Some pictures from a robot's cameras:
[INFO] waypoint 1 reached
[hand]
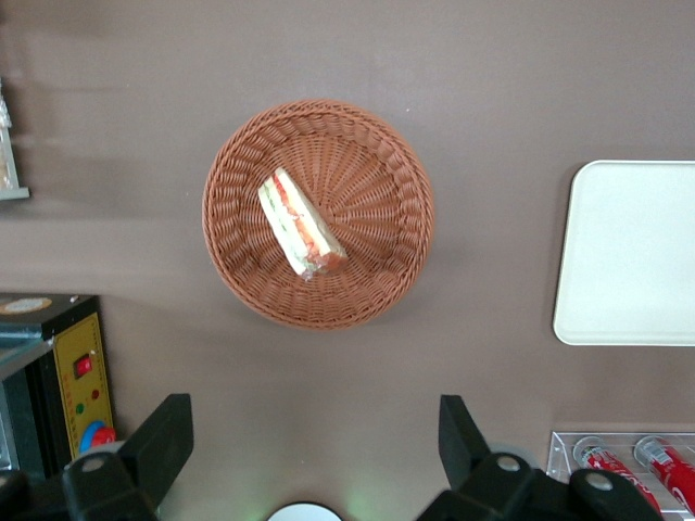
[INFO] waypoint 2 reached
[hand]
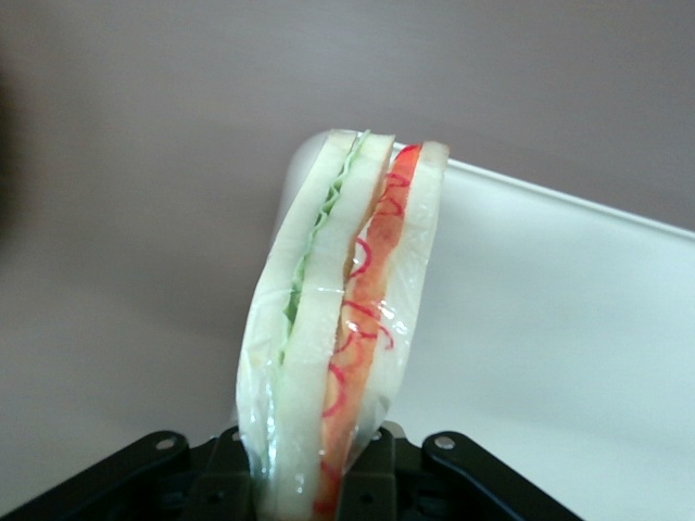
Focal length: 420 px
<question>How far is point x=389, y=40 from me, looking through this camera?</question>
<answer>25 centimetres.</answer>
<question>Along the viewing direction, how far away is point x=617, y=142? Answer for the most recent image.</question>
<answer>26 centimetres.</answer>
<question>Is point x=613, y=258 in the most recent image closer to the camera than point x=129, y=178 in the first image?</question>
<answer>Yes.</answer>
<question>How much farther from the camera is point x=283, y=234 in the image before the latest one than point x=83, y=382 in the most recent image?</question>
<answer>15 centimetres.</answer>
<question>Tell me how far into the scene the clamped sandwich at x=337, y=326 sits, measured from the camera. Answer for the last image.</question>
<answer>11 centimetres.</answer>
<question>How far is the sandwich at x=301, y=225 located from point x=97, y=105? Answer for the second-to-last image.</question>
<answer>33 centimetres.</answer>
